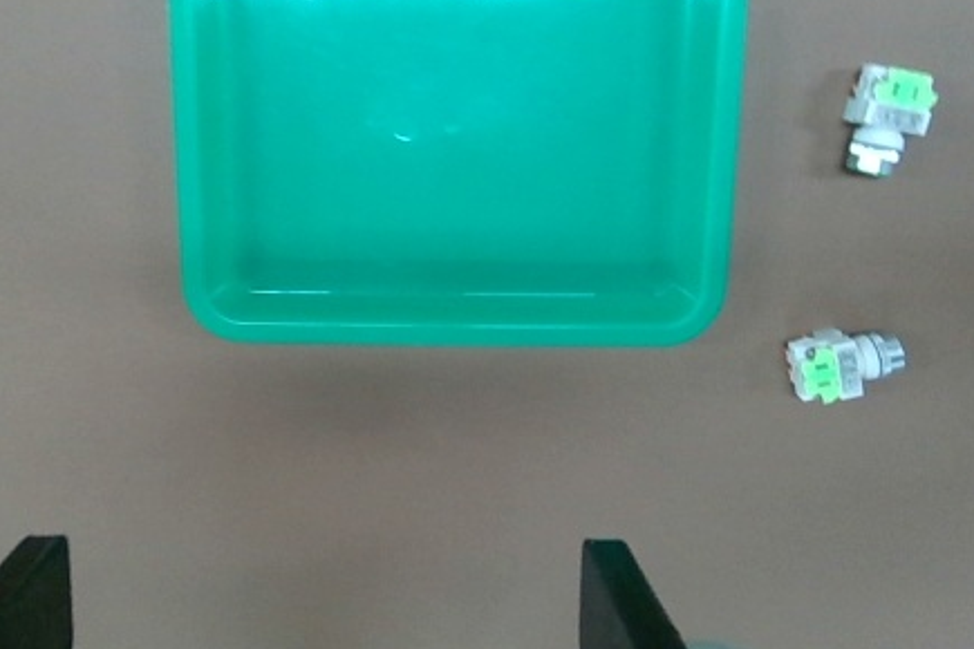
The arm's lateral step to align the jaws with the green tray near x=453, y=323 is 5.3 centimeters to the right.
The gripper's remaining advance to be level with the green tray near x=453, y=323 is 37.5 centimeters.
